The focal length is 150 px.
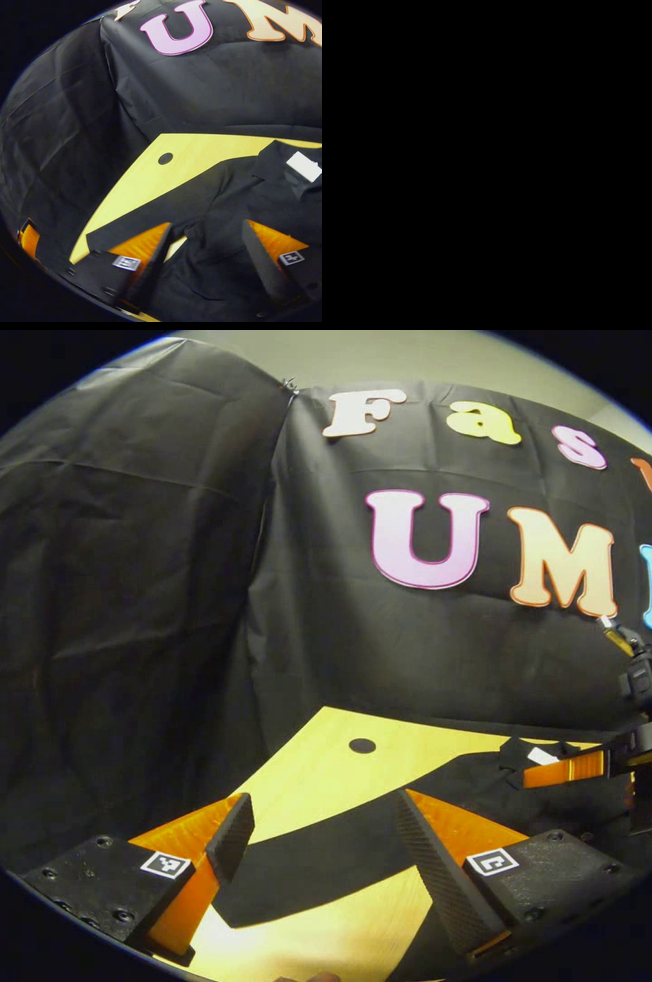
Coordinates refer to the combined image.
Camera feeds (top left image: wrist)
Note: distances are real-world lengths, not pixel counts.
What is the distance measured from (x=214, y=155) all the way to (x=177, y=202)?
0.161 m

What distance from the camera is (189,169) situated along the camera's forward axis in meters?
0.360

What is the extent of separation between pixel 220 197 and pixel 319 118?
43.9 centimetres

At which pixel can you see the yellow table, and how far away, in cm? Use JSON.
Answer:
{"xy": [196, 152], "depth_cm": 39.5}

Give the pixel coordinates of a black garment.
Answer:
(312, 210)

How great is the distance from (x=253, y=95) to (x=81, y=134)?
847 mm

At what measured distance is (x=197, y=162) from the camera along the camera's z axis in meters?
0.366

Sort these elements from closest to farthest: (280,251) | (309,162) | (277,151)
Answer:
(280,251) → (309,162) → (277,151)

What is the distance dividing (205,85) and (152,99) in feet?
0.901

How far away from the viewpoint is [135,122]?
29.56 inches

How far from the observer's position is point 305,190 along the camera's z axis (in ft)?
0.532

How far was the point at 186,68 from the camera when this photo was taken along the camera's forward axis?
0.430 metres

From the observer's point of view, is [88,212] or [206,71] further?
[88,212]

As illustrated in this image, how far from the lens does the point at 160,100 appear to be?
0.622m

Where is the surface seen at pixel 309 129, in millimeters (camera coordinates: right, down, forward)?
(467, -144, 286)

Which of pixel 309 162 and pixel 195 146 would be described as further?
pixel 195 146

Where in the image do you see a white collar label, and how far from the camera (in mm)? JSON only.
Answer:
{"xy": [304, 166], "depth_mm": 200}

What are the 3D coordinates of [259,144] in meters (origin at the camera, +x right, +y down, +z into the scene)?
(0.249, -0.055, 0.317)

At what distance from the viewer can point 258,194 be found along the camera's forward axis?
0.734 feet

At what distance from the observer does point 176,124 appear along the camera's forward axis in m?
0.684
